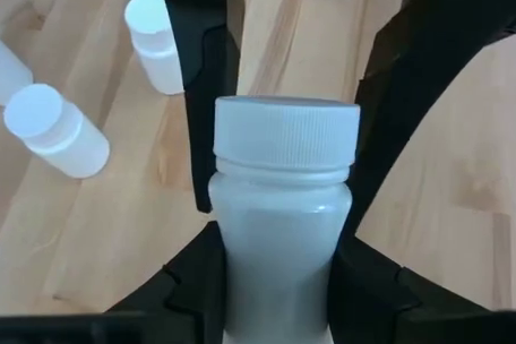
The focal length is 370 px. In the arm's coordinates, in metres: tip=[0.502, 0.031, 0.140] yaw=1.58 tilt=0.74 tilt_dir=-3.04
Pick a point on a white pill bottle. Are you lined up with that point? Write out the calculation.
White pill bottle: at (283, 215)
Spot straight below the gripper: (278, 243)
Offset right in the picture ~ 0.001 m
Offset up in the picture ~ -0.001 m
Picture right, in the arm's axes = (cos(yaw), sin(yaw)) = (cos(1.58), sin(1.58)) = (-0.009, 1.000)
Picture up, in the arm's axes = (-sin(yaw), cos(yaw)) = (-1.000, -0.009)
Move = offset right * picture right + offset up * picture up = 0.001 * (-0.009, 1.000) + (-0.001) * (-1.000, -0.009) = (0.001, 0.001) m
Goal = tip + move = (0.502, 0.031) + (0.001, 0.001) = (0.503, 0.032) m
Length of the move = sqrt(0.001**2 + 0.001**2) = 0.001 m
Lined up (within 0.02 m)? 0.001 < 0.02, so yes
